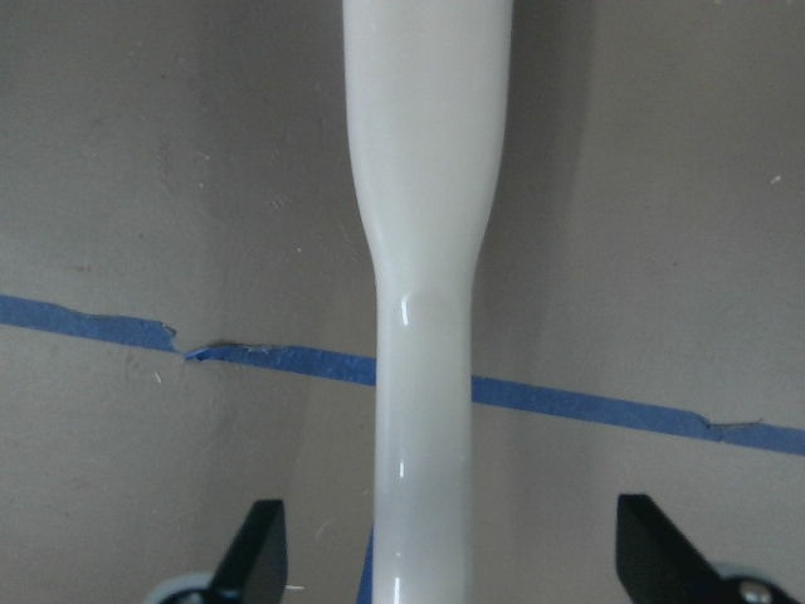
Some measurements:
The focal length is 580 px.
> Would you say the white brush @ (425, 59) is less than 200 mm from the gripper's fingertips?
yes
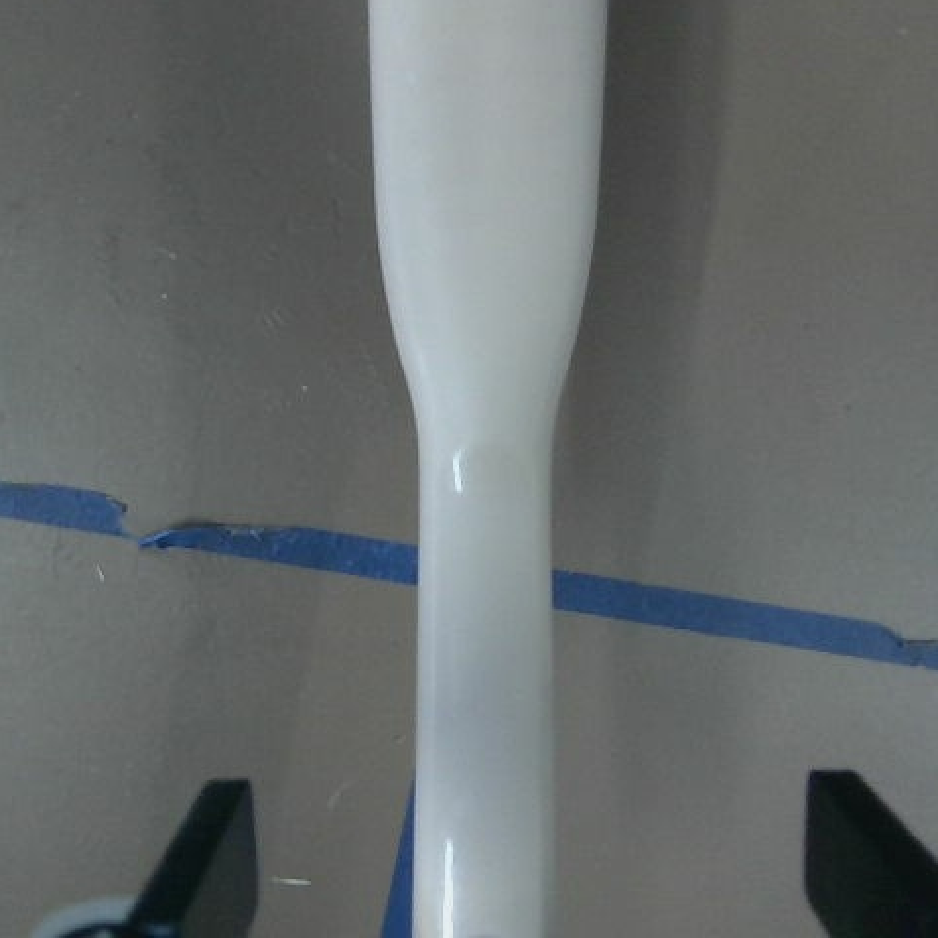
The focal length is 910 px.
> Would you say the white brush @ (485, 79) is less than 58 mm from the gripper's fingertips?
no
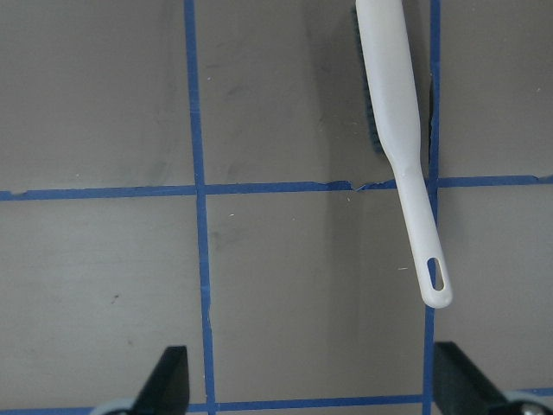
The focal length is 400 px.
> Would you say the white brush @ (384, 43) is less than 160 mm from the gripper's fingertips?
no
